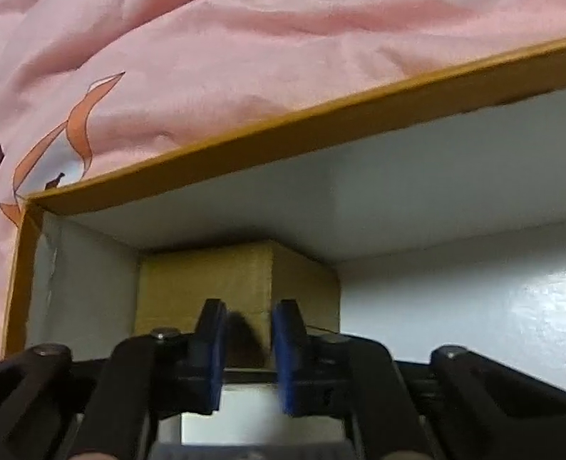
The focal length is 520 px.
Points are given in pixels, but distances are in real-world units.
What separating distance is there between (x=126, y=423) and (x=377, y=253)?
0.151 m

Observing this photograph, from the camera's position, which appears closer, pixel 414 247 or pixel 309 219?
pixel 309 219

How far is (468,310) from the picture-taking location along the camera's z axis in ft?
0.625

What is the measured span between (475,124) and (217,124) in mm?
143

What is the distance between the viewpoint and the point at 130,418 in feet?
0.229

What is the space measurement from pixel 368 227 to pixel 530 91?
0.284 ft

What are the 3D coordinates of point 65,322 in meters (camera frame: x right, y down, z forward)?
(-0.072, 0.032, 0.166)

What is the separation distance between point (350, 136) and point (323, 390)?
0.184 ft

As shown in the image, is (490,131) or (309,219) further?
(309,219)

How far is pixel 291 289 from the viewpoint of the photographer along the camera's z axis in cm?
17.9

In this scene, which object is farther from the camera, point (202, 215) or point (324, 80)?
point (324, 80)

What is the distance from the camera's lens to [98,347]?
0.176m

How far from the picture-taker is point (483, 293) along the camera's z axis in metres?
0.189

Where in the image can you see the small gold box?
(237, 287)

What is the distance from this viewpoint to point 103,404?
0.074 metres

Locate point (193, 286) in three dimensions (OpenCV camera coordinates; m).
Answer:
(-0.031, 0.020, 0.183)

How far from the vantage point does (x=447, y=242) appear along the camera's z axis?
19.5cm

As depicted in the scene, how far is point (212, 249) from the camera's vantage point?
0.185m
